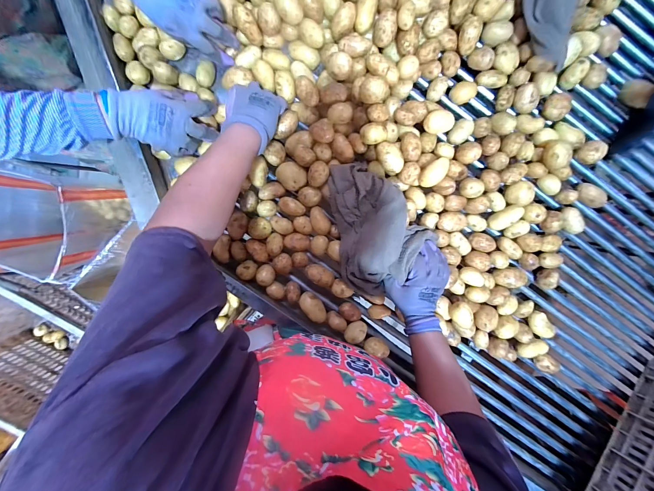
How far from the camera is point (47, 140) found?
38.2 centimetres

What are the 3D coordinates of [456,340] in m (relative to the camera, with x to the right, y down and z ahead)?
(0.247, 0.181, 0.530)

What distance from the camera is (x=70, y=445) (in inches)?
6.28

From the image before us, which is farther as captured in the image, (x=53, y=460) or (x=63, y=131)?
(x=63, y=131)

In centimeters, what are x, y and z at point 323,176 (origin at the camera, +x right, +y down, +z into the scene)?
(-0.6, -12.0, 48.0)

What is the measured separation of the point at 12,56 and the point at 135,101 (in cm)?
22.1

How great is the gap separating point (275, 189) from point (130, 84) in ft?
1.06

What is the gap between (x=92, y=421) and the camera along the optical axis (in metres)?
0.17

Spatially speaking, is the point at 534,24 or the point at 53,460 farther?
the point at 534,24

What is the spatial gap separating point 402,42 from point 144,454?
58.6 cm

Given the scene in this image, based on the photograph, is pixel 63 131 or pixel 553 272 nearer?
pixel 63 131

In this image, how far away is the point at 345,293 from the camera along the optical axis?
521 mm

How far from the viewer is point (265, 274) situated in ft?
1.68

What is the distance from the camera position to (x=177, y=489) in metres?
0.16

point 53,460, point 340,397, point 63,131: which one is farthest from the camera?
point 63,131

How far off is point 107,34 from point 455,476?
0.77 m

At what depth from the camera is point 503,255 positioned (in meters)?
0.52

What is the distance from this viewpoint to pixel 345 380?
0.29m

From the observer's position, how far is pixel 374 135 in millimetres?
456

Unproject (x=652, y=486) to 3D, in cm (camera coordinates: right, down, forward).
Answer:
(54.9, 40.7, 46.7)

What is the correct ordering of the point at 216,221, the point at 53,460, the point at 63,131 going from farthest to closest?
the point at 63,131 → the point at 216,221 → the point at 53,460

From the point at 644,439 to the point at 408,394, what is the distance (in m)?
0.58

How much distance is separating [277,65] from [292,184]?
20.5cm
